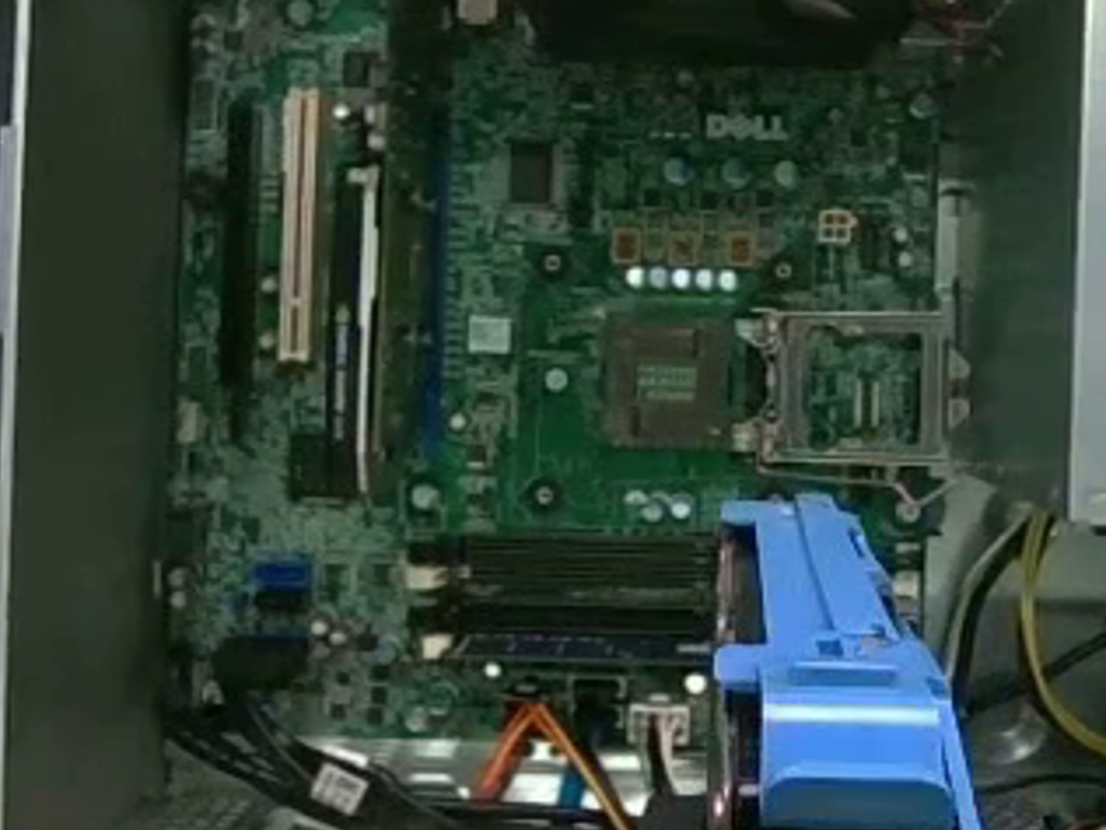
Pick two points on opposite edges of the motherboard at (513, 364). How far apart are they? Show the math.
Real size ≈ 24.6 cm
Endpoints: (179, 350), (948, 384)
Size in pixels = √((948 − 179)² + (384 − 350)²) = 770 px
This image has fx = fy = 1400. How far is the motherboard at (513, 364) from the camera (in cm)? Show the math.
Distance = focal length × real size / size in pixels = 1400 × 24.6 / 770 = 44.7 cm
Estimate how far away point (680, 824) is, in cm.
14.8
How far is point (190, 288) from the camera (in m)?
0.446
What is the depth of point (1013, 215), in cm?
38.2
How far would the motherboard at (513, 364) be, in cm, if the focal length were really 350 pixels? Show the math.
Distance = focal length × real size / size in pixels = 350 × 24.6 / 770 = 11.2 cm
